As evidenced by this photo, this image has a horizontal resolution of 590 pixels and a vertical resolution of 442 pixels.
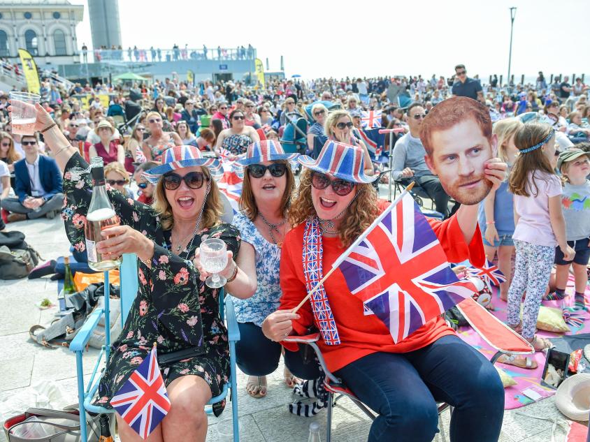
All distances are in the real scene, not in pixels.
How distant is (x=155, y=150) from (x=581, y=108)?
11238 mm

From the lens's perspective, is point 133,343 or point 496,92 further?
point 496,92

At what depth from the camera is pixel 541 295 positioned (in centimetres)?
358

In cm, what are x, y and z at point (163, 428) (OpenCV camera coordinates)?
(-58, 92, 211)

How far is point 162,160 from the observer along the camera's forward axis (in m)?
2.71

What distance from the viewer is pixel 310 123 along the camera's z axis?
32.9ft

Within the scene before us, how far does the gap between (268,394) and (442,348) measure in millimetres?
1405

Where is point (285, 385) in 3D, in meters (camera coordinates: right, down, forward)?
(-0.07, 1.15, 3.31)

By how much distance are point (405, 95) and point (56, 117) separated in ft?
42.3

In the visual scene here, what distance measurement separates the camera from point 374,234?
2.22m

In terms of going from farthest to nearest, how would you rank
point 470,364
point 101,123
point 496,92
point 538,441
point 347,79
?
point 347,79, point 496,92, point 101,123, point 538,441, point 470,364

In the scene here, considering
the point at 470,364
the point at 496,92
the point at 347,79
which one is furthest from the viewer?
the point at 347,79

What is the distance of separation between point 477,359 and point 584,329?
2.50m

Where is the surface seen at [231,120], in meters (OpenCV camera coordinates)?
(-1.08, -1.72, 8.12)

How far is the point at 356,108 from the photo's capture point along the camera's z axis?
14.0 m

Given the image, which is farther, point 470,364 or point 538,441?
point 538,441

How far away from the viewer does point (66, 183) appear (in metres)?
2.54

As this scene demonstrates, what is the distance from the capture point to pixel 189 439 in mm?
2105

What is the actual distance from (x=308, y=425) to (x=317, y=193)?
4.74ft

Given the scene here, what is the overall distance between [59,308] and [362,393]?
11.4 feet

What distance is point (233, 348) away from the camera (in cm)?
238

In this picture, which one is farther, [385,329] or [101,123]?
[101,123]

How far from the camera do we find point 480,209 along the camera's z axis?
458cm
